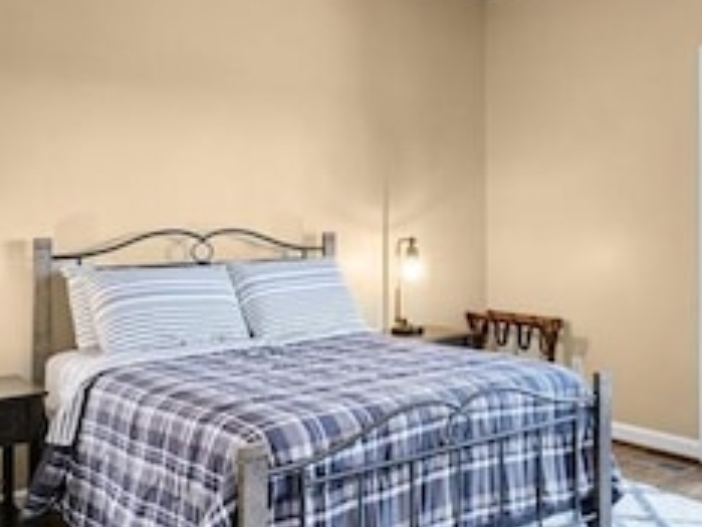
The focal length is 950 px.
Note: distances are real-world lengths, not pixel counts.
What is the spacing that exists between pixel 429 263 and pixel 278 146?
3.80 feet

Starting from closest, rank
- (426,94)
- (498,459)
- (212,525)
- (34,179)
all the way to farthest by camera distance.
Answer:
1. (212,525)
2. (498,459)
3. (34,179)
4. (426,94)

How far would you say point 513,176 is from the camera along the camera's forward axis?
18.3 feet

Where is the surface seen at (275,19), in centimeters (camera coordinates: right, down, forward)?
(-35, -124, 492)

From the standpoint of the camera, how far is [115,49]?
14.8 ft

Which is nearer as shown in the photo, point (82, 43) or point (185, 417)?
point (185, 417)

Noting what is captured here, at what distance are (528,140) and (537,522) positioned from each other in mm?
2740

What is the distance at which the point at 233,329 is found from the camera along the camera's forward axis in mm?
4229

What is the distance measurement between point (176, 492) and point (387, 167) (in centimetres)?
275

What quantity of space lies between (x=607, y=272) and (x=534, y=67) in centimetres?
130

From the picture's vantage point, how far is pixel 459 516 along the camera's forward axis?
309 cm

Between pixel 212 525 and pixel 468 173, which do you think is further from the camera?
pixel 468 173

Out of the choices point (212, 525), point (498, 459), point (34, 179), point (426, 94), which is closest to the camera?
point (212, 525)

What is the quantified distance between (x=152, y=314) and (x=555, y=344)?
2288 mm

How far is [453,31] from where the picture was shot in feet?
18.3

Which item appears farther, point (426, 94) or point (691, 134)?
point (426, 94)

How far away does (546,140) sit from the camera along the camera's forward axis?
210 inches

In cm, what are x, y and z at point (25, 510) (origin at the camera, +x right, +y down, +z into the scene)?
(-112, 88, 380)

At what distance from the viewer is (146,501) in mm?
3134

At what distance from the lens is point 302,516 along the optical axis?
2.76 meters

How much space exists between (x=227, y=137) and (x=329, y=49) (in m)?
0.76

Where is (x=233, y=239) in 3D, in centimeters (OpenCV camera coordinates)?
(-53, -13, 486)

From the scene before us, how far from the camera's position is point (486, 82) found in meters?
5.73
